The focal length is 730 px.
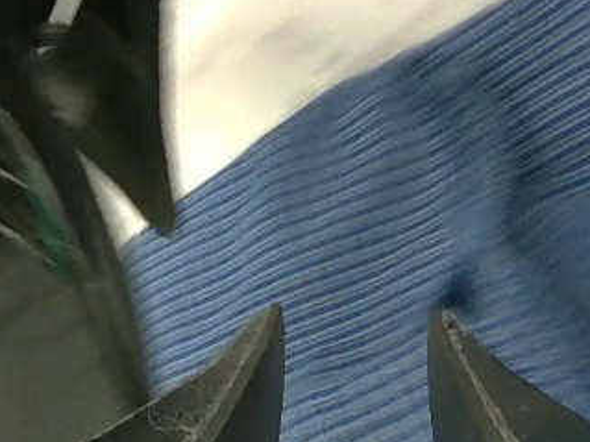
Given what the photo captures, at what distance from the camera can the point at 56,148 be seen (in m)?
0.213

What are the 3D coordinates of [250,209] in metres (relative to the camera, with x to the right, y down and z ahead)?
(-0.021, -0.005, 0.365)

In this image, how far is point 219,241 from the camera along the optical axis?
375mm

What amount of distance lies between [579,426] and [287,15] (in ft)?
1.160

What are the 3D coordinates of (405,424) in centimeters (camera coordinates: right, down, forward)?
(4.3, 7.9, 27.8)

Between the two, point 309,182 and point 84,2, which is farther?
point 309,182

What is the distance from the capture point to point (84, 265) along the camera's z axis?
22.8 cm

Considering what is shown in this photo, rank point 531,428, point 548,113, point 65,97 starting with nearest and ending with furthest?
point 531,428, point 65,97, point 548,113

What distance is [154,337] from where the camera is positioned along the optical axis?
0.391 metres

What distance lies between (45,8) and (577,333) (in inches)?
8.62

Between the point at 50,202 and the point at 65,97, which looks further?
the point at 65,97

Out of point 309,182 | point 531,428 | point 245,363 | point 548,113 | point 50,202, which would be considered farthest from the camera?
point 309,182

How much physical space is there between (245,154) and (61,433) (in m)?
0.202

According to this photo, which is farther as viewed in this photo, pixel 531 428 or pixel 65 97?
pixel 65 97

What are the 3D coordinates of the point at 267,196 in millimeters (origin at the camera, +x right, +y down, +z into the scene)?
(-13, -12, 361)

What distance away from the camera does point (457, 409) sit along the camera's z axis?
99 millimetres

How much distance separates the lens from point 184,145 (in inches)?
16.94

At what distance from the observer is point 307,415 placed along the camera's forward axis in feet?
0.990

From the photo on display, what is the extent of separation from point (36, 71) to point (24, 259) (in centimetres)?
30.0

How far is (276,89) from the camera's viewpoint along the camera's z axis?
401 millimetres

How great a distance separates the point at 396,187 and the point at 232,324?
11.0cm

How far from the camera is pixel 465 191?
29.6cm

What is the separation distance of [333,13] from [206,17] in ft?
0.291
